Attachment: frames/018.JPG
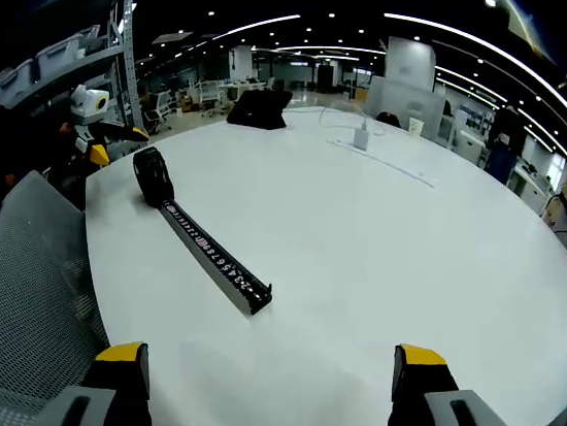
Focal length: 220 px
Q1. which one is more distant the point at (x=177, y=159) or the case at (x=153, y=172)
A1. Between the point at (x=177, y=159) and the case at (x=153, y=172), the object deeper in the scene is the point at (x=177, y=159).

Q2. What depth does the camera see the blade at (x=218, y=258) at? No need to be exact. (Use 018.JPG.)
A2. The blade at (x=218, y=258) sits 21 centimeters from the camera.

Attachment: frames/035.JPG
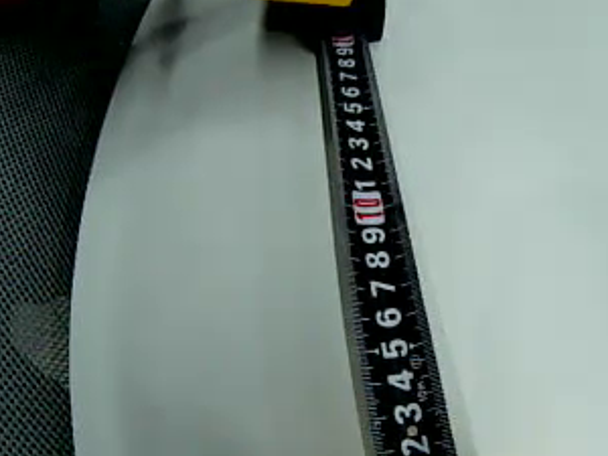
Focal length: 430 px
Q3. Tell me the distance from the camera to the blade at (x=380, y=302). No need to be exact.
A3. Looking through the camera, the blade at (x=380, y=302) is about 12 centimeters away.

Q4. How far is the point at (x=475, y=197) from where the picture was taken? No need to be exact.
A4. The point at (x=475, y=197) sits 15 centimeters from the camera.

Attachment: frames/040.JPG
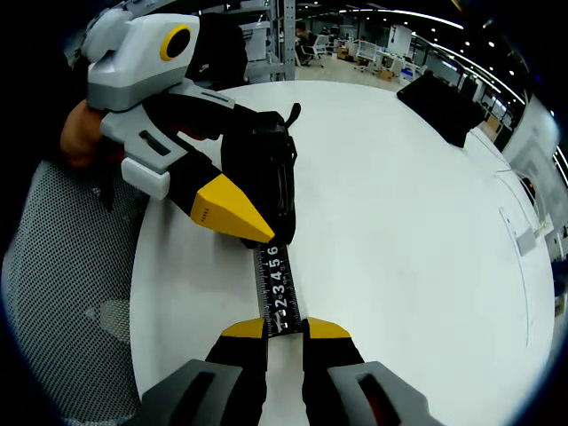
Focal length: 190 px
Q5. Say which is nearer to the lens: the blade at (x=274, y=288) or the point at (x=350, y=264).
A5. Of the point at (x=350, y=264) and the blade at (x=274, y=288), the one nearer the lens is the blade at (x=274, y=288).

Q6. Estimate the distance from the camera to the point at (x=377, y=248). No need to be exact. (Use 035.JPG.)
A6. The camera sees the point at (x=377, y=248) at a depth of 13 centimeters.

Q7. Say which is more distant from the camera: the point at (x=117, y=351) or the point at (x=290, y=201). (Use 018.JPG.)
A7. Of the point at (x=117, y=351) and the point at (x=290, y=201), the one sitting further away is the point at (x=290, y=201).

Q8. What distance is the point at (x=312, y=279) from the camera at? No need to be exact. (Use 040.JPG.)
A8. The point at (x=312, y=279) is at a depth of 14 centimeters.

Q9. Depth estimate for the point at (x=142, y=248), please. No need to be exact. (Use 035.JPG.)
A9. The estimated depth of the point at (x=142, y=248) from the camera is 18 centimeters.

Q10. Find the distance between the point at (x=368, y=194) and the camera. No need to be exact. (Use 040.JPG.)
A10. From where the picture was taken, the point at (x=368, y=194) is about 18 centimeters away.

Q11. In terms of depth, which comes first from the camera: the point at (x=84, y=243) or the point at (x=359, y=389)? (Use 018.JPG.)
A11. In the comparison between the point at (x=84, y=243) and the point at (x=359, y=389), the closer to the camera is the point at (x=359, y=389).

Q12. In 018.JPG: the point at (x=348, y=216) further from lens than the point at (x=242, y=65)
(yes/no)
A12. No

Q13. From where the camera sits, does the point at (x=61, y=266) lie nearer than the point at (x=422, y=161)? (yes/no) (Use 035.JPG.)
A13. No

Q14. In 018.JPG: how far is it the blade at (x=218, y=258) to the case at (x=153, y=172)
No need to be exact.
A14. The real-world distance between the blade at (x=218, y=258) and the case at (x=153, y=172) is approximately 18 centimeters.

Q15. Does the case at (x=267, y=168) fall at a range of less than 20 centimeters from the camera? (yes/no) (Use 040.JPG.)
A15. Yes

